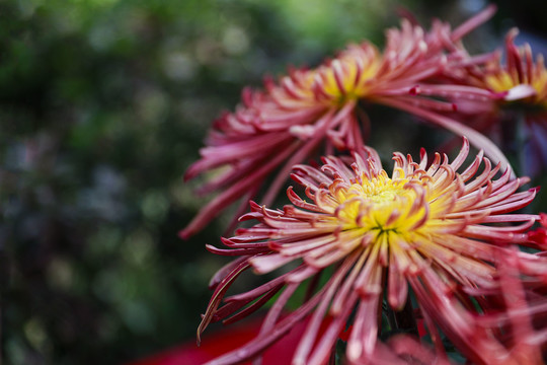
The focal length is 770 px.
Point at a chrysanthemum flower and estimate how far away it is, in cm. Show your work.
Location: (329, 111)
Edge pixels: (186, 177), (493, 10)
Size in the image = √((493 − 186)² + (177 − 10)²) = 349 px
Real size ≈ 13.5 cm
Distance = focal length × real size / size in the image = 770 × 13.5 / 349 = 29.8 cm
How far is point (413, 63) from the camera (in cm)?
29.1
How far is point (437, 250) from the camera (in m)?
0.21
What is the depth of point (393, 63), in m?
0.29
